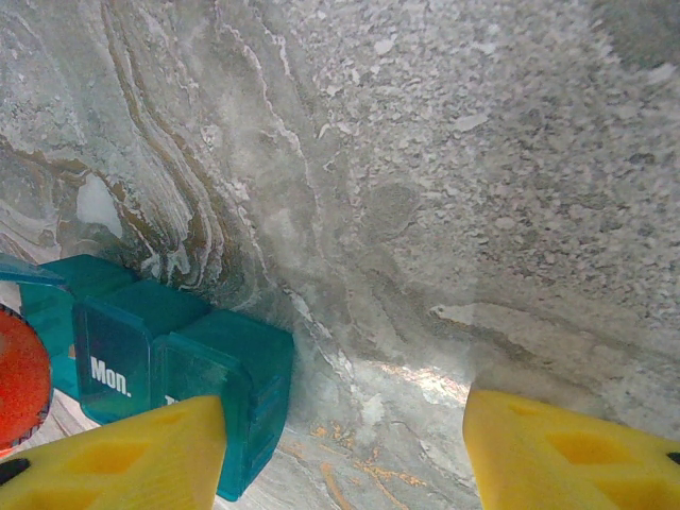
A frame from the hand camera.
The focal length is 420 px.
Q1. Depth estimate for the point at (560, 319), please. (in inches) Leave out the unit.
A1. 3.2

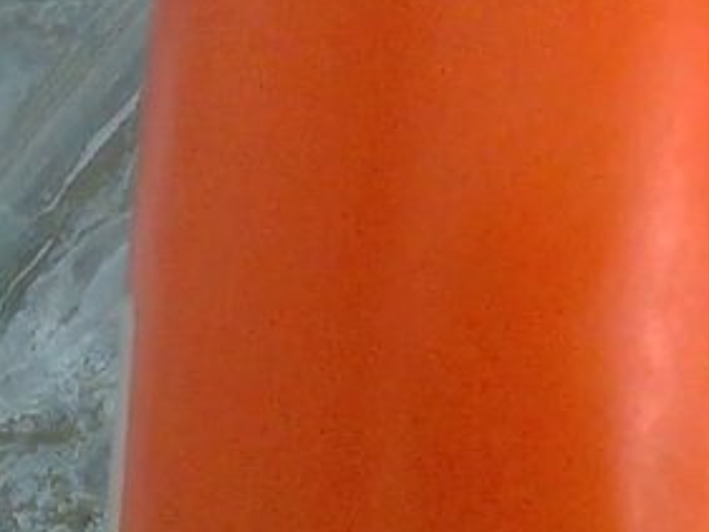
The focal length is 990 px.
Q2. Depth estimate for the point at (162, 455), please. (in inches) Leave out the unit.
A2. 2.4

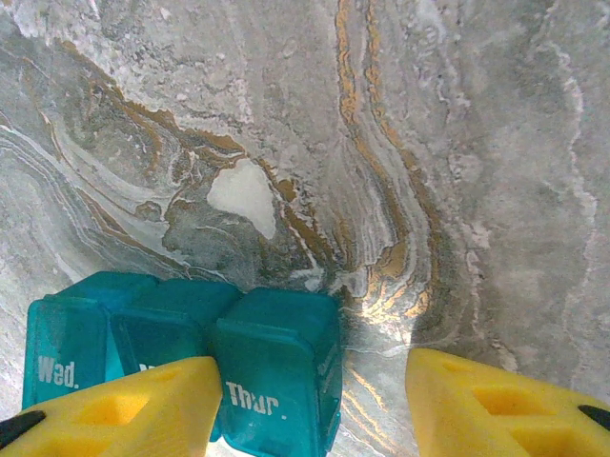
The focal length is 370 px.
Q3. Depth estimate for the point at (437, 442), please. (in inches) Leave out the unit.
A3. 2.9

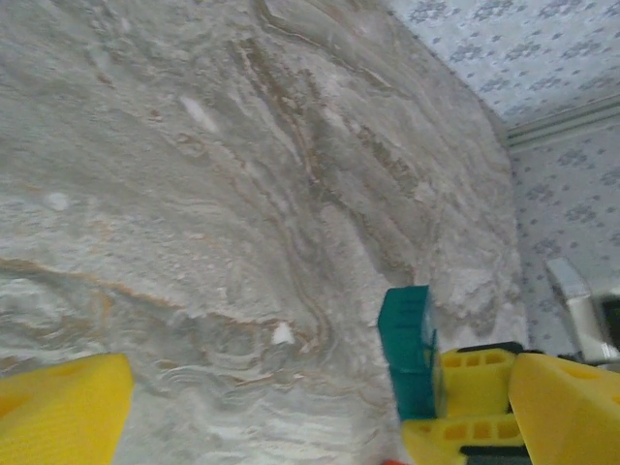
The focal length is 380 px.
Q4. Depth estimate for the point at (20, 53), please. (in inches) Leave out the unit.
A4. 8.1

